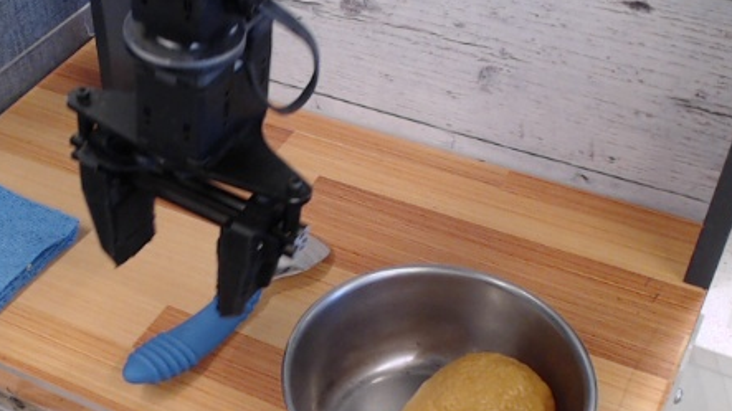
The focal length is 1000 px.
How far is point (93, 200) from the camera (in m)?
0.386
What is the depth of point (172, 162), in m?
0.351
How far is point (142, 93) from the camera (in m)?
0.343
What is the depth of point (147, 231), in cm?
41.8
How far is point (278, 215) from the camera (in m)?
0.361
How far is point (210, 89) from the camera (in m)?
0.334
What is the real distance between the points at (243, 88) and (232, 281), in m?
0.070
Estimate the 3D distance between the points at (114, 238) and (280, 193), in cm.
8.7
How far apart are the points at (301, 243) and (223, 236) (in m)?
0.028
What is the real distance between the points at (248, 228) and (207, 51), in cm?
6.4
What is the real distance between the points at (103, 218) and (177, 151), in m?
0.055
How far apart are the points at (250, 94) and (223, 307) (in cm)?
8.1
